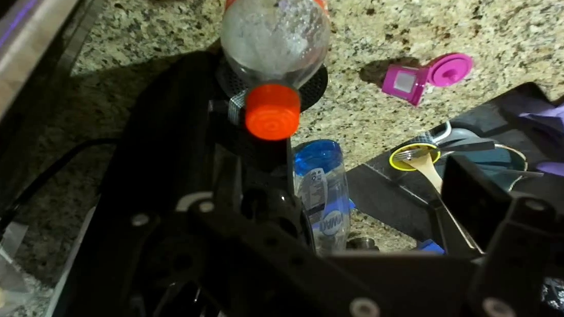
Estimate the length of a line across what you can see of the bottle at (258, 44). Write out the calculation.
Physical size ≈ 6.8 cm
Edge pixels: (221, 44), (327, 44)
Size in pixels = 327 − 221 = 106 px
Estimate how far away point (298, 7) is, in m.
0.224
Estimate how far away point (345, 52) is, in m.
0.454
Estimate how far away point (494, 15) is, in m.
0.407
